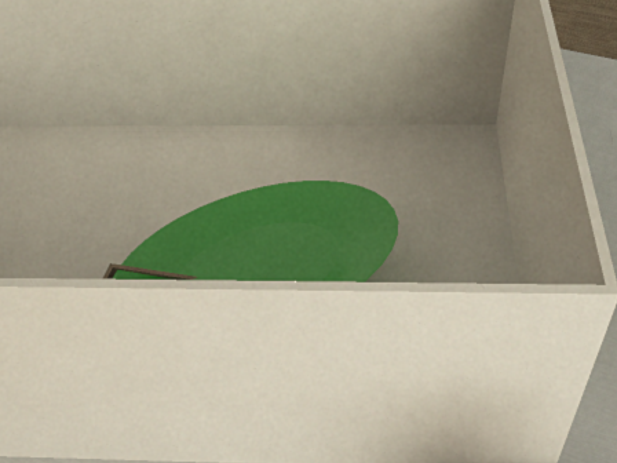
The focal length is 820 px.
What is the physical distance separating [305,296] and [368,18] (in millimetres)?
402

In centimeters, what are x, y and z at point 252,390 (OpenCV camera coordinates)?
(-3.8, 10.7, 55.3)

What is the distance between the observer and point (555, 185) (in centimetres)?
58.6

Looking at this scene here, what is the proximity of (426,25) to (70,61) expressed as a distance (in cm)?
36.4

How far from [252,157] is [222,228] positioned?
0.11 m

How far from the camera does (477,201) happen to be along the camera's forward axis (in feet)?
2.63

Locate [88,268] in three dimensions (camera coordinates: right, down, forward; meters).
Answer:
(-0.207, 0.034, 0.773)

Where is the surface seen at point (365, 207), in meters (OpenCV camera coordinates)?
(0.052, -0.022, 0.740)

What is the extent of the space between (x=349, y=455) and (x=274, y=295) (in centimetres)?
20.0

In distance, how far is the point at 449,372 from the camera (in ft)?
1.71

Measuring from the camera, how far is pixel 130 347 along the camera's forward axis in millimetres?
523

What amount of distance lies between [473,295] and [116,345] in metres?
0.23

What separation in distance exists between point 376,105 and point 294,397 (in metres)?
0.40

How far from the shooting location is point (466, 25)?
787 mm

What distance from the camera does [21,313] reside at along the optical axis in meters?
0.50

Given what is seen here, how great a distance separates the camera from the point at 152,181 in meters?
0.85

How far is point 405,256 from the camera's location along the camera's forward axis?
76.1cm

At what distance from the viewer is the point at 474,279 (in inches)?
29.09
